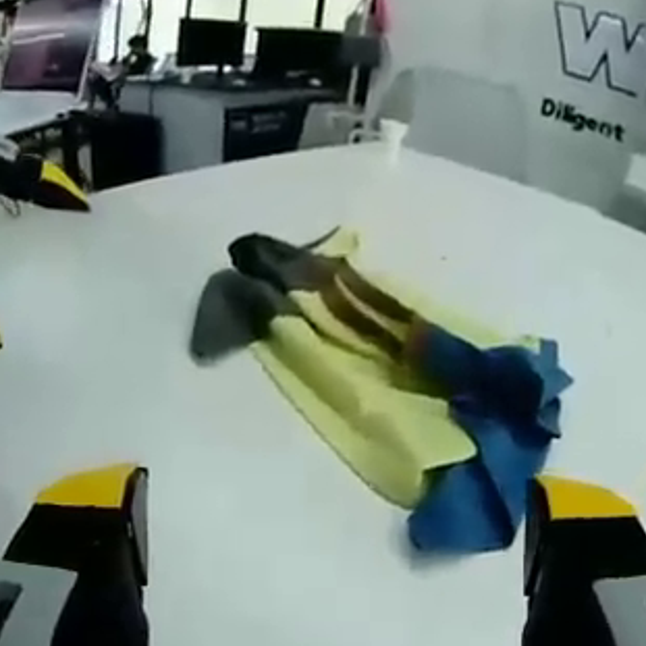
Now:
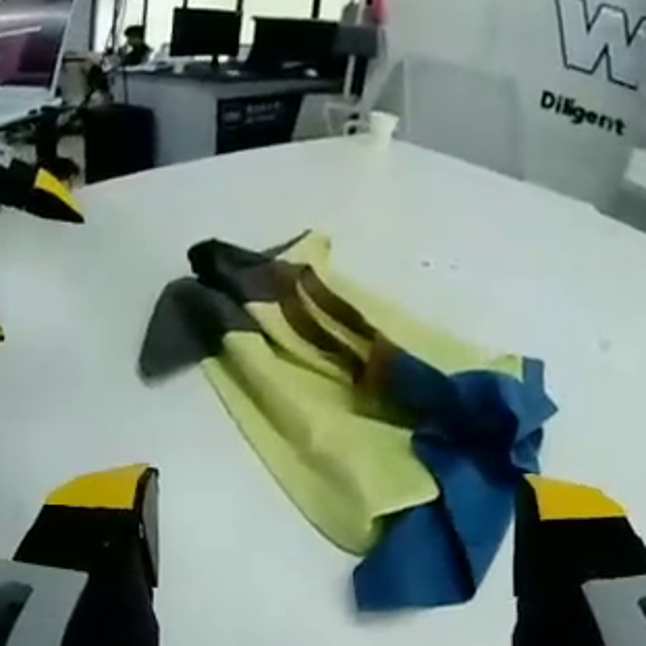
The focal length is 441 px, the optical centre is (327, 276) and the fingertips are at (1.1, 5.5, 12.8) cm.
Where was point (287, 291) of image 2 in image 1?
[326, 281]
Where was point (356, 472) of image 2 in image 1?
[403, 434]
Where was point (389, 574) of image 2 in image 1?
[439, 522]
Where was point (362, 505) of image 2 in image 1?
[411, 462]
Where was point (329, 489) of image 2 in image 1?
[379, 450]
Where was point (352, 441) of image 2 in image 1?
[396, 409]
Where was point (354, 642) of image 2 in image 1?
[408, 584]
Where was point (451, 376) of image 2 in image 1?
[484, 351]
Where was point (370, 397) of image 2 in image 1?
[407, 373]
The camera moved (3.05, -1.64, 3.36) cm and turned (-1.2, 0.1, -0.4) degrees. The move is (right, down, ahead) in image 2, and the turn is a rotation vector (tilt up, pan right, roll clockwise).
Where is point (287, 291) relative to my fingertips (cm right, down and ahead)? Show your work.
In image 1: (326, 281)
Lens distortion: small
Corrected for the turn = (326, 281) rotated by (1.2, -0.1, 0.4) degrees = (325, 272)
Disparity in x = 325 - 287 = 38 px
Pixels from centre = 325 - 327 = -2 px
Depth = (focal length * move right - pixels from centre * move ahead) / disparity = (441 * 3.05 - (-2) * 3.36) / 38 = (1345.05 - (-6.72)) / 38 = 1351.77 / 38 = 35.6 cm
Right of the camera = (x - centre x) * depth / focal length = (287 - 327) * 35.6 / 441 = -3.2 cm
Down from the camera = (y - centre y) * depth / focal length = (291 - 276) * 35.6 / 441 = 1.2 cm
From the fingertips = (right, down, depth) - fingertips = (-3.2, 1.2, 35.6) - (1.1, 5.5, 12.8) = (-4.3, -4.3, 22.8) cm
Would closing now pinch that exact spot? no
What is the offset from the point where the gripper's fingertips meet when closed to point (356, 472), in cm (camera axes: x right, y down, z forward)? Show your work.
In image 1: (403, 434)
Lens distortion: too large to triangulate
Depth by eye: about 22.9 cm
Right of the camera: about 1.6 cm
Down from the camera: about 11.0 cm
From the fingertips = (right, down, depth) - fingertips = (1.6, 11.0, 22.9) - (1.1, 5.5, 12.8) = (0.5, 5.5, 10.1) cm
Would closing now pinch that exact spot? no
